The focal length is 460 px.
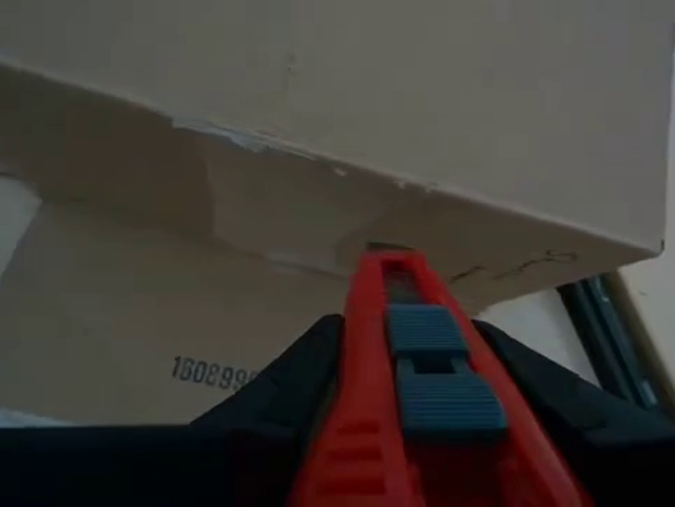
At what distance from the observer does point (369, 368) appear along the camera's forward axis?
0.238ft

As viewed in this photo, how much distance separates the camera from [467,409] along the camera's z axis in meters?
0.061

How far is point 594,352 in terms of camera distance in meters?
0.333

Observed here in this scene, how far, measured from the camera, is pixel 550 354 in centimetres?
32.9

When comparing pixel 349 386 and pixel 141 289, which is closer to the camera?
pixel 349 386

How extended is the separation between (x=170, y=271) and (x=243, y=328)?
0.196ft

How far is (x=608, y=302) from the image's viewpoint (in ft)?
1.133

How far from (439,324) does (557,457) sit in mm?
30

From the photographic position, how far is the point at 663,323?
356 millimetres

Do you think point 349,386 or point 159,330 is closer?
point 349,386

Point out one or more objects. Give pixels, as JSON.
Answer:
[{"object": "red box cutter", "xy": [380, 295]}]

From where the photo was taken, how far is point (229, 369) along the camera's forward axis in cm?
28.4

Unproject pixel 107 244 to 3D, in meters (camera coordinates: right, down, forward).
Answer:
(-0.145, -0.006, 0.295)

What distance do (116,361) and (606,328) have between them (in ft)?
1.129

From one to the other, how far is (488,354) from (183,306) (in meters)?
0.248

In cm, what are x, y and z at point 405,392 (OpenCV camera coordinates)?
(1.0, 2.0, 6.5)

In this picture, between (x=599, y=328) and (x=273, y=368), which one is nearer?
(x=273, y=368)

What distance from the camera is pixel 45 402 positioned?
0.264m
